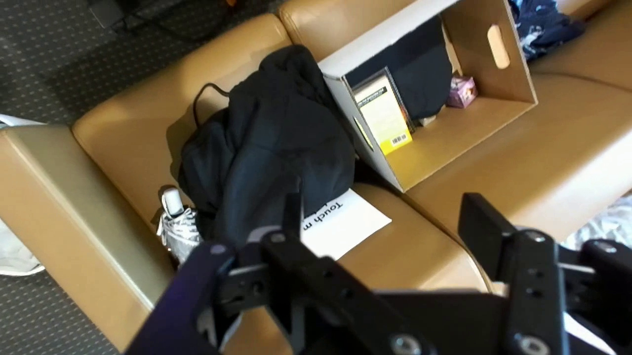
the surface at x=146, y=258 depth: 80 cm
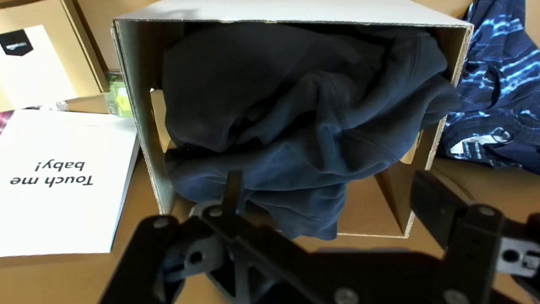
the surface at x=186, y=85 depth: 38 cm
